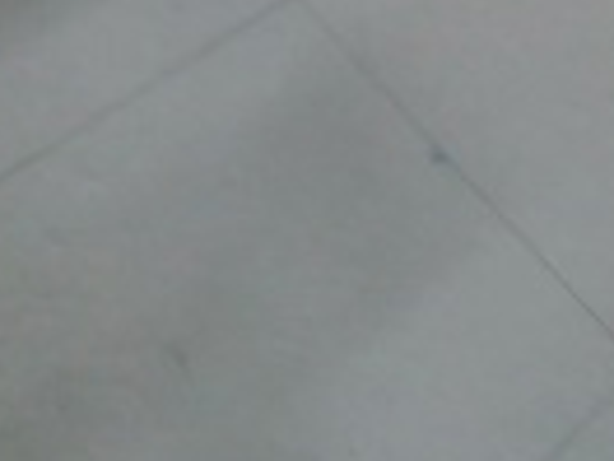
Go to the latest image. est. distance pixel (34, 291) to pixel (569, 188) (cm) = 9.6
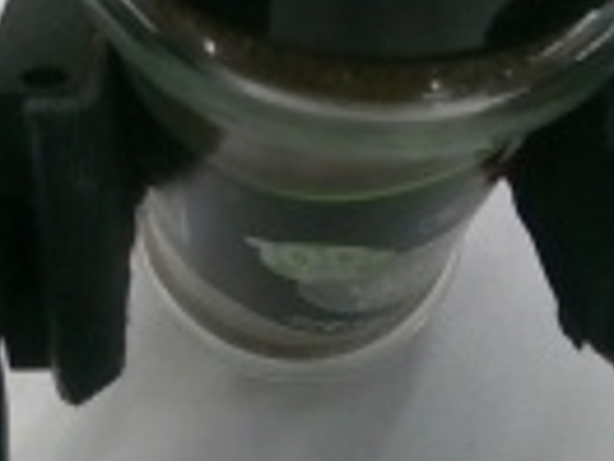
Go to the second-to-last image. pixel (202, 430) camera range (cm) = 16.0
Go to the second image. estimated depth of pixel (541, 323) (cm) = 14.5
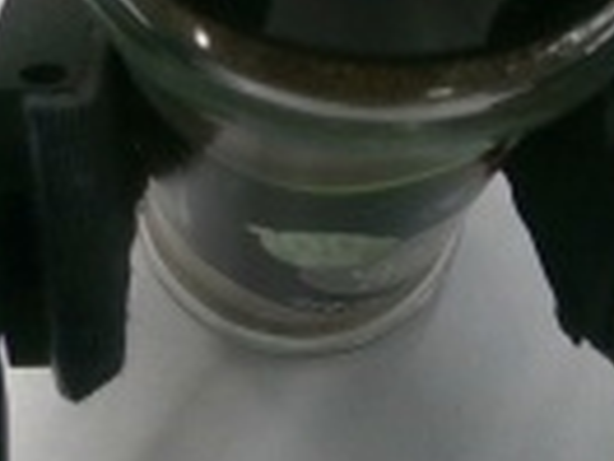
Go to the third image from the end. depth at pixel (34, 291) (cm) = 16.3
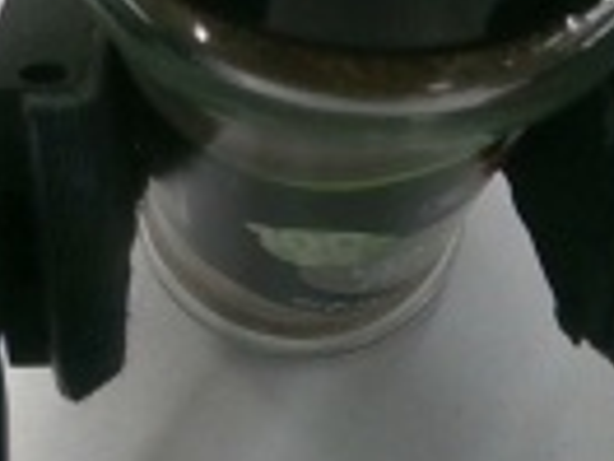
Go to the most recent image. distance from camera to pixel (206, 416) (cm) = 12.7
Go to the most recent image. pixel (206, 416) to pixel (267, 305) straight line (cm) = 3.1
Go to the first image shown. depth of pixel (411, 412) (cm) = 16.7
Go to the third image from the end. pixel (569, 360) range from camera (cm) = 14.4
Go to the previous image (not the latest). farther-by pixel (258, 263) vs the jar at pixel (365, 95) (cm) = 3.6
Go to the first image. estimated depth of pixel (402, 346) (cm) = 17.1
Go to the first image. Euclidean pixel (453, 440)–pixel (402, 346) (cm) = 1.6
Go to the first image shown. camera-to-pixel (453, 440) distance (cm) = 16.7
